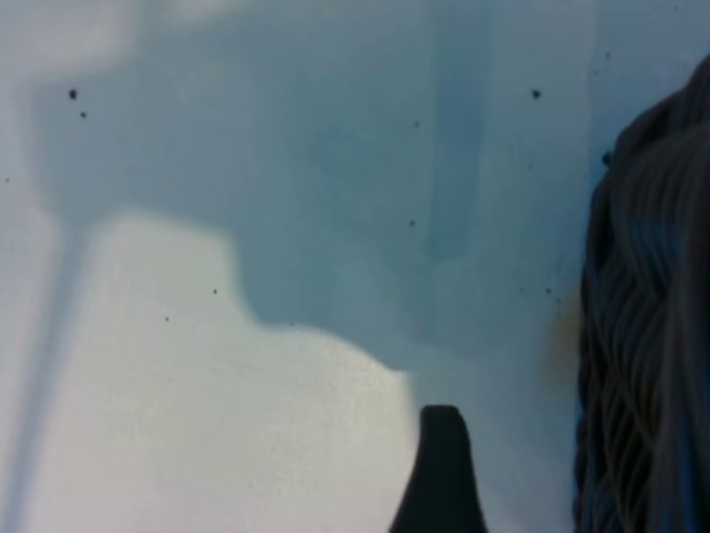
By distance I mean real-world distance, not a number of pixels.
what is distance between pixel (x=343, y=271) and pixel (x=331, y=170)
The distance is about 2.5 cm.
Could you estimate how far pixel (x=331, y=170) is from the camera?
About 12.9 cm from the camera.
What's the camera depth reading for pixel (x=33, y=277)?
13.5 cm from the camera.
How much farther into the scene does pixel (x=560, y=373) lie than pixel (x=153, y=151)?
Something like 2.5 cm.
